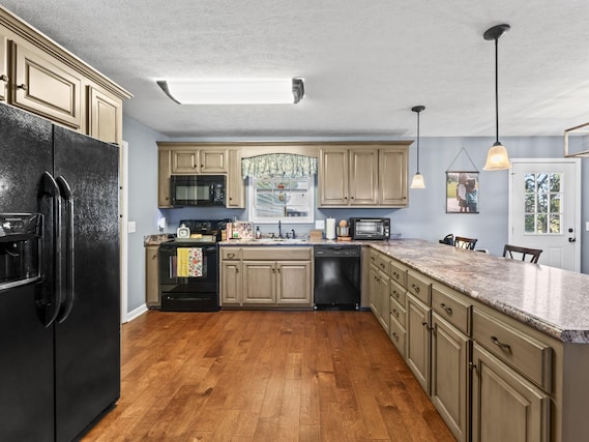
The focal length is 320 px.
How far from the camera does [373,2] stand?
1.74 meters

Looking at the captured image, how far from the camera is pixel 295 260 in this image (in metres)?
4.11

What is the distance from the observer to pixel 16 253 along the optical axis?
1.40 metres

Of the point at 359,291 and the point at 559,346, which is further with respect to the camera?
the point at 359,291

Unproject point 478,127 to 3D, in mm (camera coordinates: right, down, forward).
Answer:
(2464, -1243, 4209)

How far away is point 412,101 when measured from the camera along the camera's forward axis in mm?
3291

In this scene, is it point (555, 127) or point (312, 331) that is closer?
point (312, 331)

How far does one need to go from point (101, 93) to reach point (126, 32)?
1.37 ft

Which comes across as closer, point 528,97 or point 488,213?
point 528,97

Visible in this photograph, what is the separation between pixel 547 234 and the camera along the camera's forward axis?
4.56 metres

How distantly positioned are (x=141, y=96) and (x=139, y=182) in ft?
3.90

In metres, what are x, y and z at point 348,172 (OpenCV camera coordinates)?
(0.75, -0.67, 4.41)

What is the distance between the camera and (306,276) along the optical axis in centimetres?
409

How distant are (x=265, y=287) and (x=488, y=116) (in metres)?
3.40

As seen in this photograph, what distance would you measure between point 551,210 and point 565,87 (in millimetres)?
2394

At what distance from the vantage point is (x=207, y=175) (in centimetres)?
449

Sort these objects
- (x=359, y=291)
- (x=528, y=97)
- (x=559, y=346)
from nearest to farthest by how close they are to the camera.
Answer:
1. (x=559, y=346)
2. (x=528, y=97)
3. (x=359, y=291)

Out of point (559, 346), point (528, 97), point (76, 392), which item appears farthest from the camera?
point (528, 97)

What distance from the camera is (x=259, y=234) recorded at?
4683mm

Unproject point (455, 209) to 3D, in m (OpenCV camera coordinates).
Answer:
(2.40, -0.17, 4.69)

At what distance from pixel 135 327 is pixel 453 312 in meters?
3.29

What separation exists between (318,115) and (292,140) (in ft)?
2.87

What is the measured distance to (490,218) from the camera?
466cm
